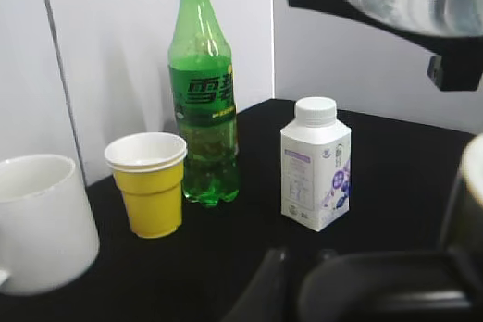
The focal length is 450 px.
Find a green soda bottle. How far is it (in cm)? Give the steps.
Location: (200, 54)
Opposite edges: (172, 88), (232, 83)
Apparent size = sqrt((232 - 172)^2 + (88 - 83)^2) = 60 px
Physical size: about 5.9 cm
Depth = focal length * physical size / apparent size = 450 * 5.9 / 60 = 44.2 cm
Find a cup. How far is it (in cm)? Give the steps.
Location: (45, 228)
Opposite edges: (47, 154), (47, 291)
Apparent size = 291 - 154 = 137 px
Physical size: about 11.6 cm
Depth = focal length * physical size / apparent size = 450 * 11.6 / 137 = 38.1 cm
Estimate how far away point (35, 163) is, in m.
0.401
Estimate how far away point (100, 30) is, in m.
0.510
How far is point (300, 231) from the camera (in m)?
0.449
